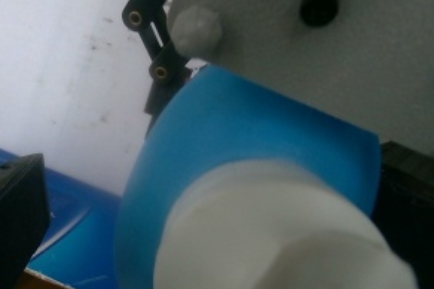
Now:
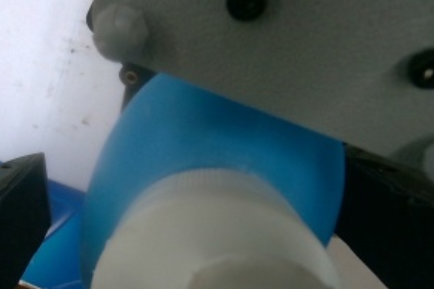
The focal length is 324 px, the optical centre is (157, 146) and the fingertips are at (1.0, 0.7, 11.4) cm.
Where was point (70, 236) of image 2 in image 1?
[90, 231]
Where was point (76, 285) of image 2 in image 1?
[100, 280]
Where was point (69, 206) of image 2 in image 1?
[85, 202]
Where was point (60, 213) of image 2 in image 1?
[79, 209]
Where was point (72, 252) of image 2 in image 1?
[91, 248]
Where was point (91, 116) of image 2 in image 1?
[110, 114]
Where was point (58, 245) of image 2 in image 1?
[78, 240]
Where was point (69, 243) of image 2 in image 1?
[88, 239]
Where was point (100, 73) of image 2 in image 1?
[121, 71]
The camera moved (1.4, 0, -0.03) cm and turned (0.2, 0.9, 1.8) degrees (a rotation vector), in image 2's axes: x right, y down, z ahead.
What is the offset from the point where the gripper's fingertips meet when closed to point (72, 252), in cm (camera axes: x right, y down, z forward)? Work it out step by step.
Match in image 1: (91, 248)
Lens distortion: small
With the camera's turn undone = (91, 248) rotated by (-0.2, -0.9, -1.8) degrees = (89, 252)
Shift in x = 89 - 72 = 17 px
Pixels from centre = 89 - 157 = -68 px
Depth = (focal length * move right - pixels from centre * move ahead) / shift = (324 * 1.4 - (-68) * (-0.03)) / 17 = (453.6 - 2.04) / 17 = 451.56 / 17 = 26.6 cm
Right of the camera = (x - centre x) * depth / focal length = (72 - 157) * 26.6 / 324 = -7.0 cm
Down from the camera = (y - centre y) * depth / focal length = (252 - 146) * 26.6 / 324 = 8.7 cm
Offset = (right, down, depth) - fingertips = (-7.0, 8.7, 26.6) - (1.0, 0.7, 11.4) = (-8.0, 8.0, 15.2) cm
If I closed now, would that point be between the fingertips? no
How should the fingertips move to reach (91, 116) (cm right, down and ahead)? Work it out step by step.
Match in image 1: (110, 114)
Lens distortion: small
With the camera's turn undone = (110, 114) rotated by (-0.2, -0.9, -1.8) degrees = (104, 117)
Shift in x = 104 - 91 = 13 px
Pixels from centre = 104 - 157 = -53 px
Depth = (focal length * move right - pixels from centre * move ahead) / shift = (324 * 1.4 - (-53) * (-0.03)) / 13 = (453.6 - 1.59) / 13 = 452.01 / 13 = 34.8 cm
Right of the camera = (x - centre x) * depth / focal length = (91 - 157) * 34.8 / 324 = -7.1 cm
Down from the camera = (y - centre y) * depth / focal length = (116 - 146) * 34.8 / 324 = -3.2 cm
Offset = (right, down, depth) - fingertips = (-7.1, -3.2, 34.8) - (1.0, 0.7, 11.4) = (-8.1, -3.9, 23.4) cm
If I closed now, would that point be between the fingertips? no
